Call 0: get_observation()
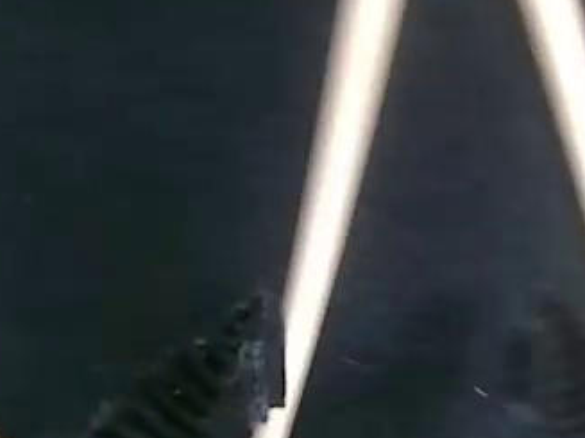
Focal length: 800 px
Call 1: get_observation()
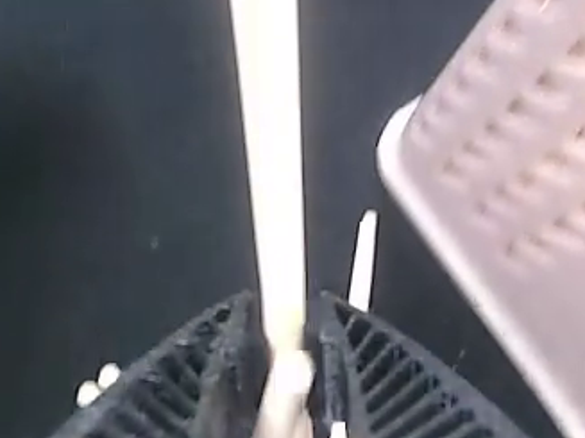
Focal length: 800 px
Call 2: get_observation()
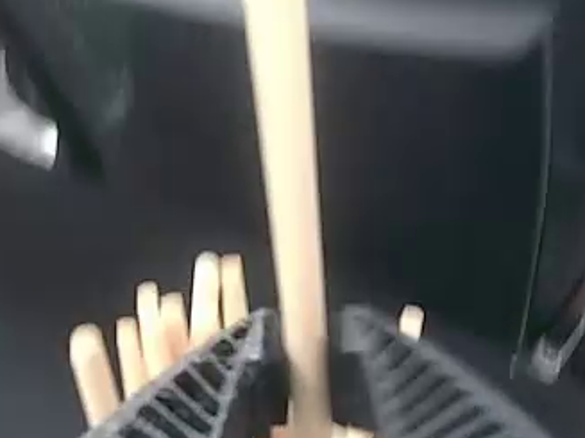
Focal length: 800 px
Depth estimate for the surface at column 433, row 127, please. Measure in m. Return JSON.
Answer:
{"answer_m": 0.382}
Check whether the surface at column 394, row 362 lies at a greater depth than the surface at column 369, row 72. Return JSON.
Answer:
{"answer": false}
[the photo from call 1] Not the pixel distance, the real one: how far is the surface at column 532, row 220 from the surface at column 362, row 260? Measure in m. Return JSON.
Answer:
{"answer_m": 0.064}
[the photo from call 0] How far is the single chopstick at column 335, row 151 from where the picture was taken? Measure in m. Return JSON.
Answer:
{"answer_m": 0.131}
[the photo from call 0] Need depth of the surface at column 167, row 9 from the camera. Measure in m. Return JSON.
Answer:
{"answer_m": 0.125}
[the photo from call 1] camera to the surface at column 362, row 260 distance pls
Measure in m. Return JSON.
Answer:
{"answer_m": 0.265}
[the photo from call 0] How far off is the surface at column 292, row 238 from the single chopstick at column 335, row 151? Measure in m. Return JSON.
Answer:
{"answer_m": 0.018}
